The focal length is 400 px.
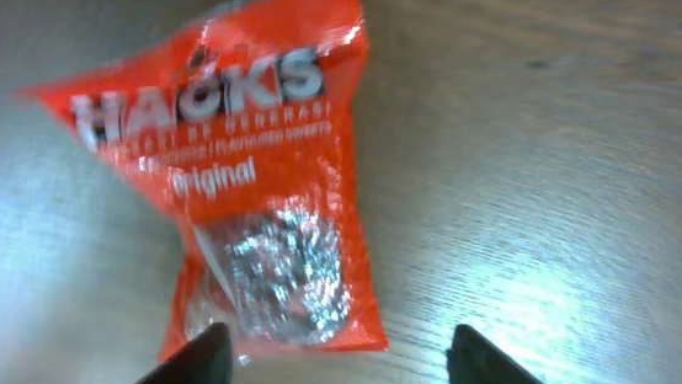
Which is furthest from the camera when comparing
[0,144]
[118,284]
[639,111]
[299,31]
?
[118,284]

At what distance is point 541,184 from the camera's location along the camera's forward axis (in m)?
0.170

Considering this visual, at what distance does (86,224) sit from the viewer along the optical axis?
20.3 centimetres

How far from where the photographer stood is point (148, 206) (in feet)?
0.639

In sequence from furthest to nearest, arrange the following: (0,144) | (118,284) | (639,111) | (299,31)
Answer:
1. (118,284)
2. (0,144)
3. (639,111)
4. (299,31)

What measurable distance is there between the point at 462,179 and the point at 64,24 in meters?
0.180

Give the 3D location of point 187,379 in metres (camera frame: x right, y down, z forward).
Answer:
(-0.026, 0.032, 0.068)

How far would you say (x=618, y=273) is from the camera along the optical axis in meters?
0.182

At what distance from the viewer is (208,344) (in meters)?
0.080

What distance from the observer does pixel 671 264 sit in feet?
0.582

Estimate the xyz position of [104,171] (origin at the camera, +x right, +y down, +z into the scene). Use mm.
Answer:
(-114, -10, 190)

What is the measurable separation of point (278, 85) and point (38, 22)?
0.117 meters

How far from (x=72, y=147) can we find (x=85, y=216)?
36 millimetres

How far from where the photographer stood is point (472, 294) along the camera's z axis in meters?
0.194

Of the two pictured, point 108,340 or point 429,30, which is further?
point 108,340

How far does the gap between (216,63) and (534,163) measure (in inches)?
5.17

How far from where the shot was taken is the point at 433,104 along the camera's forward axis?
0.534 ft

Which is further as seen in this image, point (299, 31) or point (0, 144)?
point (0, 144)

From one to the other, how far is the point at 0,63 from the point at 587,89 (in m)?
0.247

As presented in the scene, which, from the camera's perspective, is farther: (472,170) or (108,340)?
(108,340)

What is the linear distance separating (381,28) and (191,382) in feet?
0.440

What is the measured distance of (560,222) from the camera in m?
0.176

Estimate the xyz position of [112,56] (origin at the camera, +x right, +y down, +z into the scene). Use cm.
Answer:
(-9.7, -5.8, 16.9)
